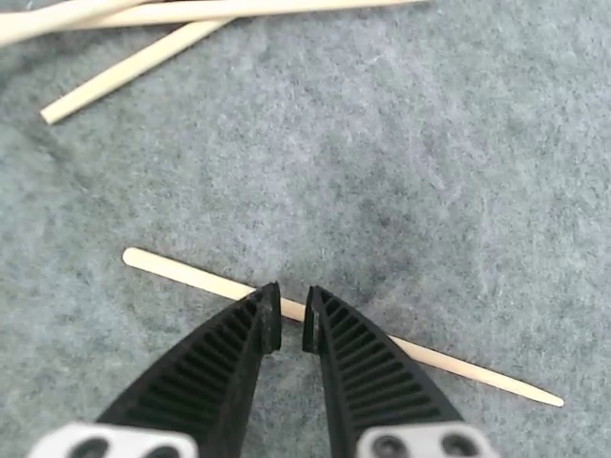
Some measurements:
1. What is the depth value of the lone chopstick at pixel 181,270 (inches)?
5.4 in.
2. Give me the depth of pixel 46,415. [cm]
12.0 cm.
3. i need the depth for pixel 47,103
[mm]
131 mm.
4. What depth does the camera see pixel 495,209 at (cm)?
19.2 cm.
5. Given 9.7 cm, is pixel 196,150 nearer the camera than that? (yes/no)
No.
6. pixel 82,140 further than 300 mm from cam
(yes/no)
No.
